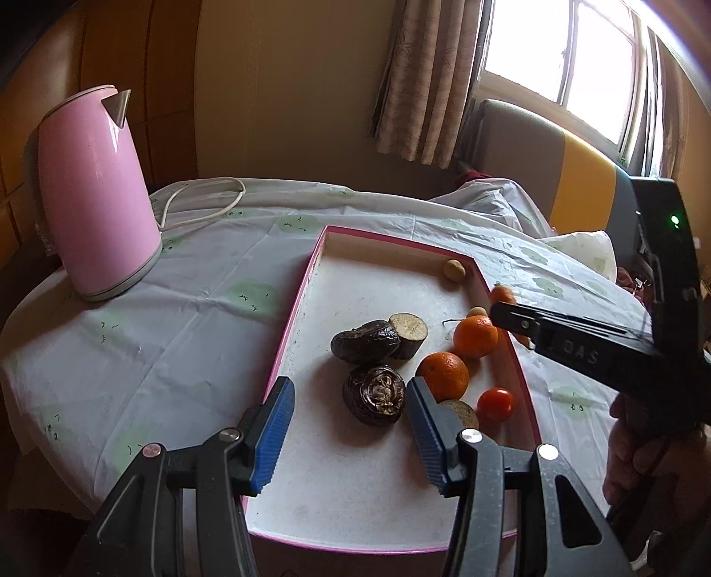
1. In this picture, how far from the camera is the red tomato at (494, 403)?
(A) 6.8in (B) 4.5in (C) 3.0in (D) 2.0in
A
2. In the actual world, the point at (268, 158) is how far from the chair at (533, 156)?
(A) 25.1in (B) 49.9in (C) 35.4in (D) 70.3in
B
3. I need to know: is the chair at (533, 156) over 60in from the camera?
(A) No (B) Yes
A
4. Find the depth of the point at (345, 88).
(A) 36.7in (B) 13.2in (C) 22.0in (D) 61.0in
A
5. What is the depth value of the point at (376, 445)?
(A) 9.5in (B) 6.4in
B
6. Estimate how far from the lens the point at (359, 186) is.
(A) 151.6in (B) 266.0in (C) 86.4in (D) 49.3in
D
